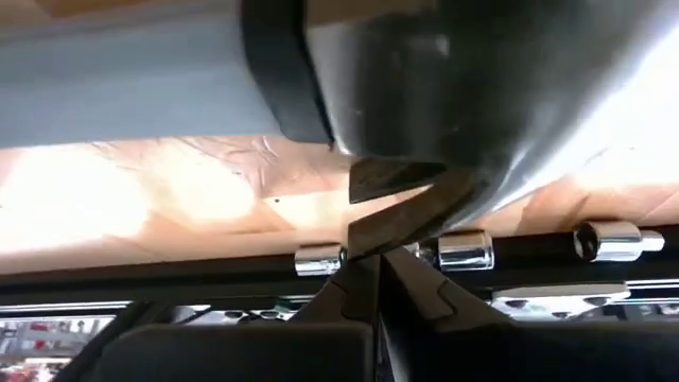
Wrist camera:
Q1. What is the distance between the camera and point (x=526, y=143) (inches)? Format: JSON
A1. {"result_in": 2.6}

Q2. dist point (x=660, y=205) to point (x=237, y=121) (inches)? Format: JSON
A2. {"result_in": 5.4}

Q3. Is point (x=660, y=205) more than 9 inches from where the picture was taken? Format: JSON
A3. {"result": false}

